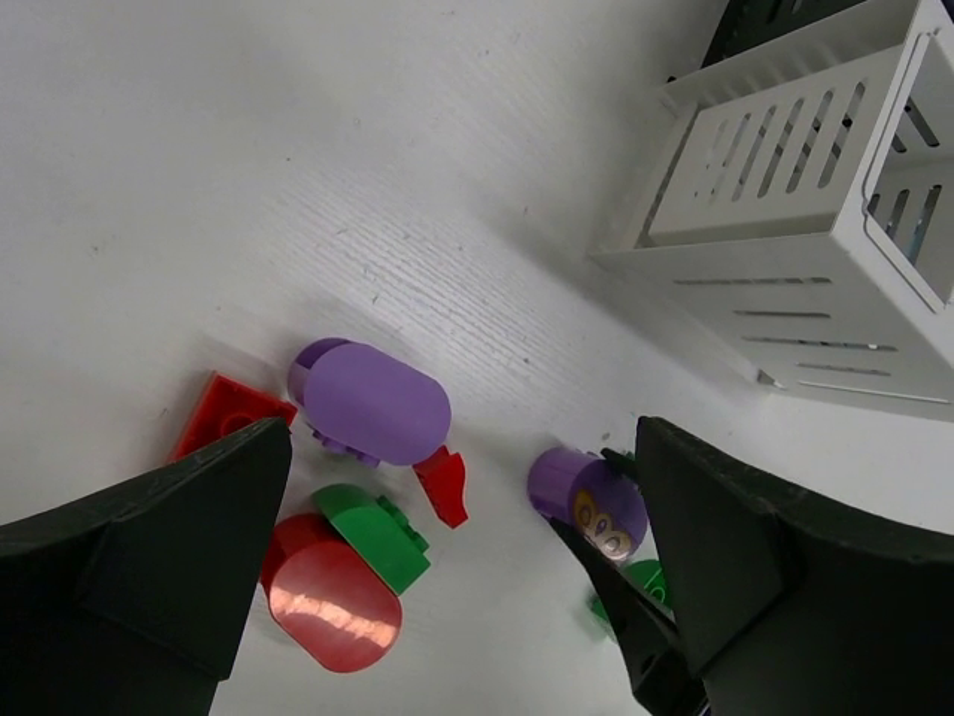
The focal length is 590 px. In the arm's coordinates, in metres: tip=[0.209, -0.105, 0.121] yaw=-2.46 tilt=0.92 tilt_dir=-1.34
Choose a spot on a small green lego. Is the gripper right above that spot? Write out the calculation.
Small green lego: pixel (373, 525)
Going straight down, the gripper lands at: (359, 392)
Error right in the image ≈ 0.006 m
Error up in the image ≈ -0.055 m
Image right, in the arm's axes = (cos(yaw), sin(yaw)) = (cos(-2.46), sin(-2.46)) = (-0.777, -0.630)
Image up, in the arm's axes = (-sin(yaw), cos(yaw)) = (0.630, -0.777)
Move = error right × image right + error up × image up = 0.006 × (-0.777, -0.630) + (-0.055) × (0.630, -0.777) = (-0.039, 0.039) m
New position = tip + move = (0.209, -0.105) + (-0.039, 0.039) = (0.170, -0.066) m
Distance to move = √((-0.039)² + 0.039²) = 0.055 m
Lined up (within 0.02 m)? 0.055 ≥ 0.02, so no
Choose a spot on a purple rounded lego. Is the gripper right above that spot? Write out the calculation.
Purple rounded lego: pixel (574, 488)
Going straight down, the gripper lands at: (359, 392)
Error right in the image ≈ 0.104 m
Error up in the image ≈ -0.053 m
Image right, in the arm's axes = (cos(yaw), sin(yaw)) = (cos(-2.46), sin(-2.46)) = (-0.777, -0.630)
Image up, in the arm's axes = (-sin(yaw), cos(yaw)) = (0.630, -0.777)
Move = error right × image right + error up × image up = 0.104 × (-0.777, -0.630) + (-0.053) × (0.630, -0.777) = (-0.114, -0.024) m
New position = tip + move = (0.209, -0.105) + (-0.114, -0.024) = (0.095, -0.129) m
Distance to move = √((-0.114)² + (-0.024)²) = 0.116 m
Lined up (within 0.02 m)? 0.116 ≥ 0.02, so no
